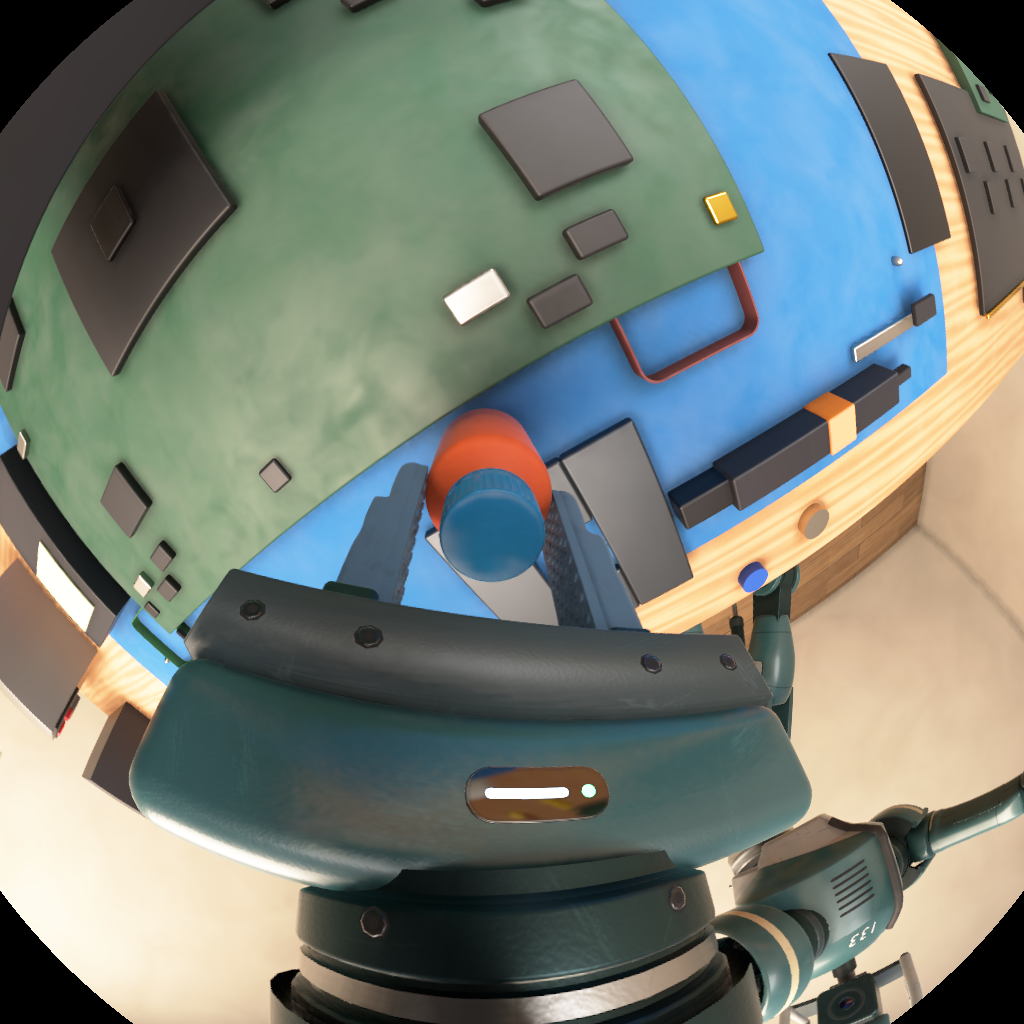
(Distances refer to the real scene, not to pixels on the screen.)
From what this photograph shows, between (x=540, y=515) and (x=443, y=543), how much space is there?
0.030 meters

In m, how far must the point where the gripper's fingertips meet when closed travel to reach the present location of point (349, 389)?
0.087

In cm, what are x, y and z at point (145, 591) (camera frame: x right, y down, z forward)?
(-30.8, 6.7, 21.3)

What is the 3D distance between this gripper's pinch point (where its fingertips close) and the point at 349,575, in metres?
0.077

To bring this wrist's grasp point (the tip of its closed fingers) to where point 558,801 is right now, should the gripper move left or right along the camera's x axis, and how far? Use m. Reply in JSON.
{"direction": "right", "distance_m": 0.016}

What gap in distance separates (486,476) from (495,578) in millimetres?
32

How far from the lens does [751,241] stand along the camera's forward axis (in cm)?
13.5

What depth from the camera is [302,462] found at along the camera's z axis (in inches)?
7.18

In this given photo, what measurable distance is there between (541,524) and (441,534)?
2.9 centimetres

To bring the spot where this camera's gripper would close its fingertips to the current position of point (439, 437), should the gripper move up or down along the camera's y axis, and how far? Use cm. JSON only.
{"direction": "up", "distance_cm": 3.4}

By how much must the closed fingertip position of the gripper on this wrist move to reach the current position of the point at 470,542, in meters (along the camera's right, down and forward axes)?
(-0.002, 0.014, -0.040)

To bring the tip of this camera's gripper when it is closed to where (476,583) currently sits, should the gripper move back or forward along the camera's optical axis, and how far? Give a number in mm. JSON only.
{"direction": "forward", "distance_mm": 87}

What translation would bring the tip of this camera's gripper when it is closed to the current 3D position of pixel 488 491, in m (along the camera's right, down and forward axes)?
(0.004, 0.000, -0.046)

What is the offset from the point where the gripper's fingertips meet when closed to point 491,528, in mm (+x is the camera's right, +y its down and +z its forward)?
(5, 10, -41)

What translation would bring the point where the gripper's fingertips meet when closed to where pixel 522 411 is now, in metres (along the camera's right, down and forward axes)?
(0.016, -0.046, 0.040)

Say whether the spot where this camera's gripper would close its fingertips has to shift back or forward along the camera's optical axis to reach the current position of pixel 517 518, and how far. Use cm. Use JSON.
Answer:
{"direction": "back", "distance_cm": 4.2}

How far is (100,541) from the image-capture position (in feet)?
0.633

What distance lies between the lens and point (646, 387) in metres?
0.189

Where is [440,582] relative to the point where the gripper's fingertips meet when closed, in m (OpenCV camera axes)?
(-0.037, 0.052, 0.095)

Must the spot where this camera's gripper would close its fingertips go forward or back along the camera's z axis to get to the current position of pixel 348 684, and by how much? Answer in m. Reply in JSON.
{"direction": "back", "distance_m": 0.105}
